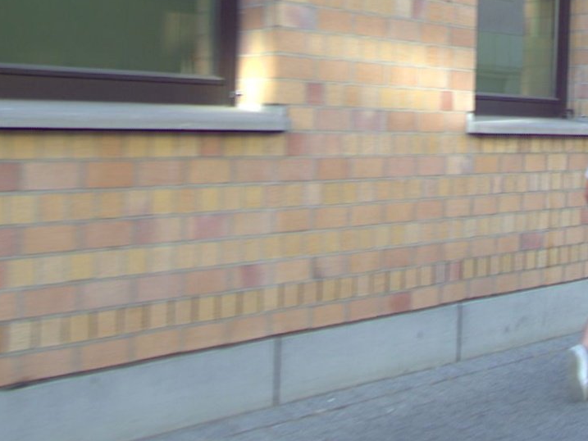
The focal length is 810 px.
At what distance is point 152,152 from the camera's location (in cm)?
363

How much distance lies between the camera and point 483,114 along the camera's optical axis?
198 inches

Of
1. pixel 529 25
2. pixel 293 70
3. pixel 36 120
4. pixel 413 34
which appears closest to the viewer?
pixel 36 120

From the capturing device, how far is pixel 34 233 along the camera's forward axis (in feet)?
11.0

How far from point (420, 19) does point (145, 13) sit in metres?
1.58

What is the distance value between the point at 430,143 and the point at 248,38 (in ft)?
4.09

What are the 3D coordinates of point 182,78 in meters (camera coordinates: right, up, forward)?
(-0.56, 0.69, 4.06)

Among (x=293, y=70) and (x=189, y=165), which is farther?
(x=293, y=70)

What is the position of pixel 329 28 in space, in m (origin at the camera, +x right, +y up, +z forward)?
(0.18, 0.96, 4.15)

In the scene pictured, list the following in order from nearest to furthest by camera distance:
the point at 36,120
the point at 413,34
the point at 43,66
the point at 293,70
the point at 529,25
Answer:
the point at 36,120, the point at 43,66, the point at 293,70, the point at 413,34, the point at 529,25

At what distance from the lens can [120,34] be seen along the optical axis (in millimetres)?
3926

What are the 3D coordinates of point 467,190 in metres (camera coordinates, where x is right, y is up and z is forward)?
(1.06, 0.18, 4.95)

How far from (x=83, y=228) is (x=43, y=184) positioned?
24 centimetres

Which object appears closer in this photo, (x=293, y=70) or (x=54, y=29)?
(x=54, y=29)

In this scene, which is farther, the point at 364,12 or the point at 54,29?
the point at 364,12

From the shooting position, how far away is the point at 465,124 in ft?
16.0

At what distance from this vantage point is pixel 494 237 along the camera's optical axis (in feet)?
16.9

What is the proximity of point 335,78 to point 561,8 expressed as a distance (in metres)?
2.66

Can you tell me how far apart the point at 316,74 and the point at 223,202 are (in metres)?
0.83

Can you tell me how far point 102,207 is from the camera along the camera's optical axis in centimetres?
351

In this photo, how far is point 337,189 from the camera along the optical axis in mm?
4308

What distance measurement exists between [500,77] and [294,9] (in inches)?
87.0

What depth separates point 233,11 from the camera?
13.8 ft
